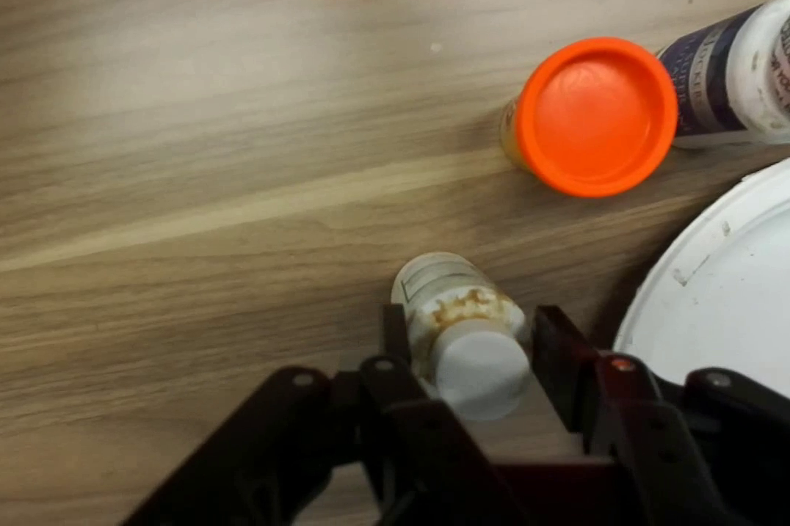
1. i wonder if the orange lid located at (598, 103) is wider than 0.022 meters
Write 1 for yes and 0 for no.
1
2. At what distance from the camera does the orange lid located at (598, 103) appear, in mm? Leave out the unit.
173
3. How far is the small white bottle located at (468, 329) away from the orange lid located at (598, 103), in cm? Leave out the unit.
8.7
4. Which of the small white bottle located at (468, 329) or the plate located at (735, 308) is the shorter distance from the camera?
small white bottle
